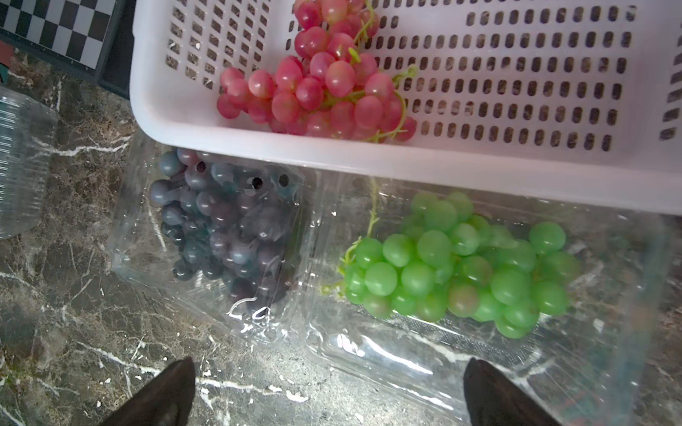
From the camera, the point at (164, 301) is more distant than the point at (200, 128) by thirteen centimetres.
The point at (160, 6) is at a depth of seventeen centimetres.
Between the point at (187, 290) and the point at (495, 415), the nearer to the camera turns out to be the point at (495, 415).
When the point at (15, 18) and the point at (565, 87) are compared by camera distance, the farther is the point at (15, 18).
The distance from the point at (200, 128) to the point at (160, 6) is nine centimetres.
